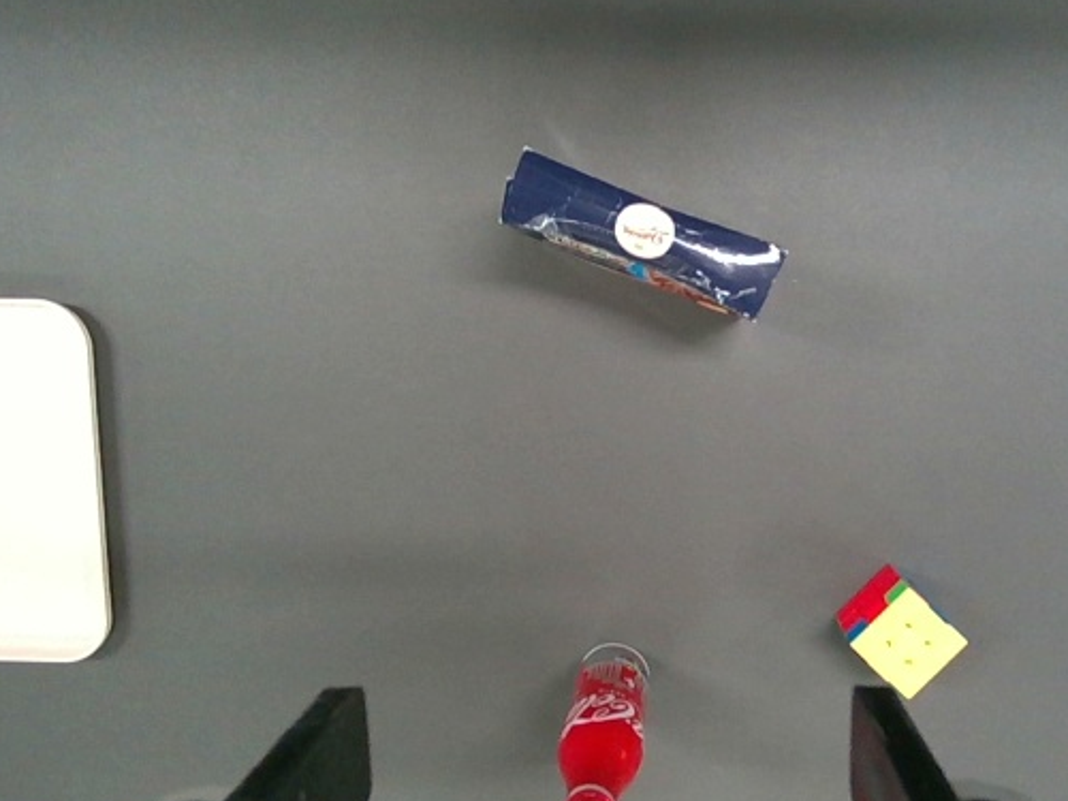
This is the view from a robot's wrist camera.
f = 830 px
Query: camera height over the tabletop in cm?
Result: The camera is at 58.5 centimetres.
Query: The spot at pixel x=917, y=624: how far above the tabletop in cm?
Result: Its height is 4.9 centimetres.
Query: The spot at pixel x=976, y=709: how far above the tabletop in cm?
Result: Its height is 0.0 centimetres.
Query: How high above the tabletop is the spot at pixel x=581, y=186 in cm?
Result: It's 12.3 centimetres up.
